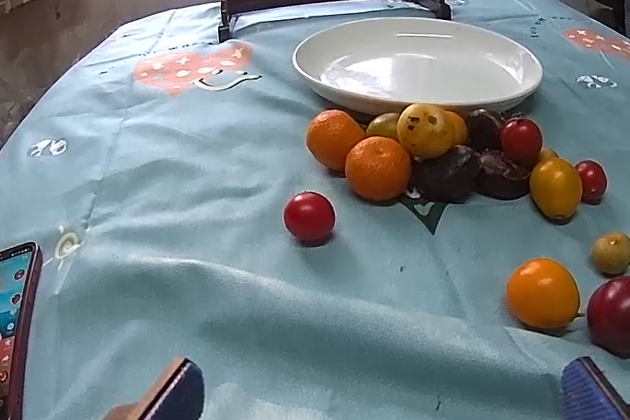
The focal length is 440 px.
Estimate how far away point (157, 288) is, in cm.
23.1
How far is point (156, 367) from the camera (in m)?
0.199
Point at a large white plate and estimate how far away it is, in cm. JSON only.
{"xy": [366, 65], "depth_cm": 46.6}
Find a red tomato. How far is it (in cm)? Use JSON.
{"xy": [310, 217], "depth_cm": 26.1}
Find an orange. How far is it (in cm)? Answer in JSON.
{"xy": [378, 166], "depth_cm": 28.4}
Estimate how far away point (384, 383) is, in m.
0.190
